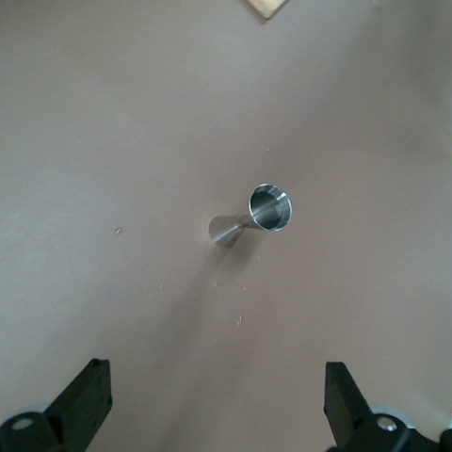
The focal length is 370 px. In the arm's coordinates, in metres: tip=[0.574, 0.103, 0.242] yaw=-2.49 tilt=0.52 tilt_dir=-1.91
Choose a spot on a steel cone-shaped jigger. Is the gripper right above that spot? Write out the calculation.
Steel cone-shaped jigger: pixel (269, 206)
Going straight down, the gripper lands at: (132, 330)
Offset right in the image ≈ 0.120 m
Offset up in the image ≈ 0.125 m
Image right, in the arm's axes = (cos(yaw), sin(yaw)) = (cos(-2.49), sin(-2.49)) = (-0.795, -0.606)
Image up, in the arm's axes = (-sin(yaw), cos(yaw)) = (0.606, -0.795)
Move = offset right × image right + offset up × image up = 0.120 × (-0.795, -0.606) + 0.125 × (0.606, -0.795) = (-0.020, -0.172) m
Goal = tip + move = (0.574, 0.103) + (-0.020, -0.172) = (0.554, -0.069) m
Distance to move = √((-0.020)² + (-0.172)²) = 0.173 m
Lined up (within 0.02 m)? 0.173 ≥ 0.02, so no
